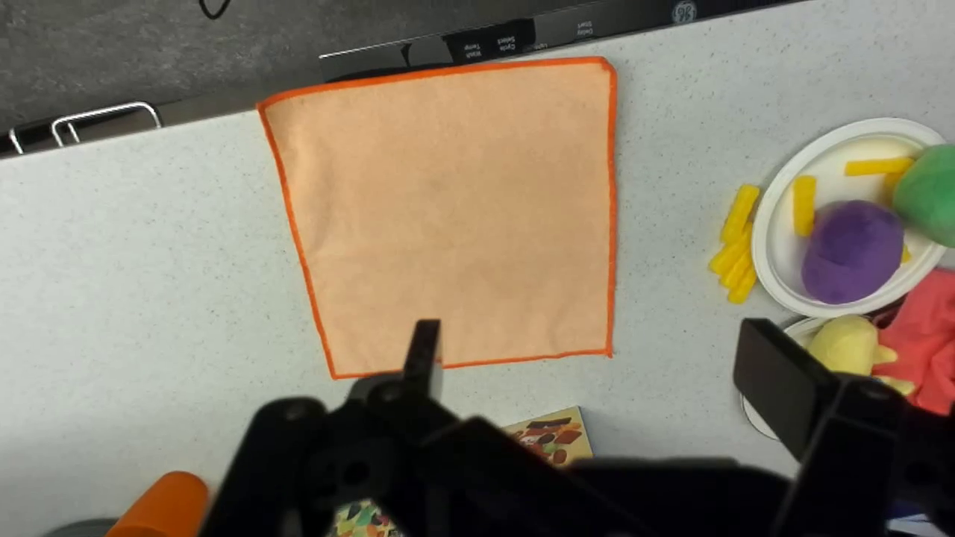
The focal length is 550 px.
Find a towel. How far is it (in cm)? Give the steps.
Location: (455, 216)
Edge pixels: (291, 231), (616, 204)
Size in the image = sqrt((616 - 291)**2 + (231 - 204)**2) = 326 px
True size ~ 28.2 cm
Distance = focal length * true size / size in the image = 550 * 28.2 / 326 = 47.6 cm
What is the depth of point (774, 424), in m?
0.139
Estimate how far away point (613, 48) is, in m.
0.419
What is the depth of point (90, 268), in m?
0.487
